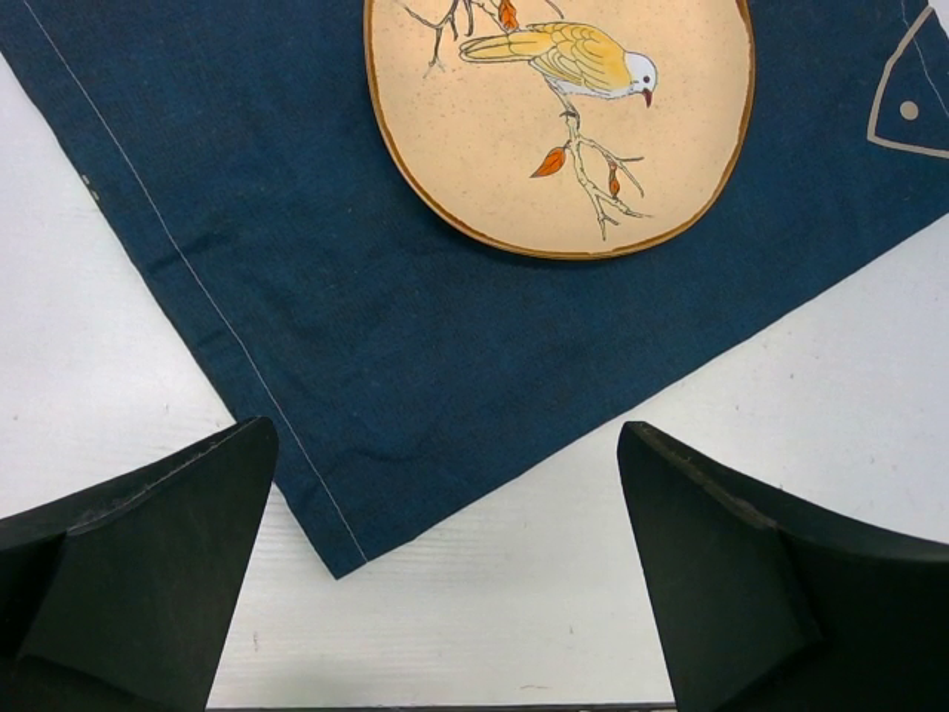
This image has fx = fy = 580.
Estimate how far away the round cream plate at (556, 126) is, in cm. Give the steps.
True span ≈ 18.5 cm
Edges: (381, 129), (745, 129)
Span in the image = 745 - 381 = 364 px
Depth = focal length · true span / span in the image = 580 · 18.5 / 364 = 29.5 cm
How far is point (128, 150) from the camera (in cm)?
26.4
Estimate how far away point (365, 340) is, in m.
0.29
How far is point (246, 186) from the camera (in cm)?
27.4
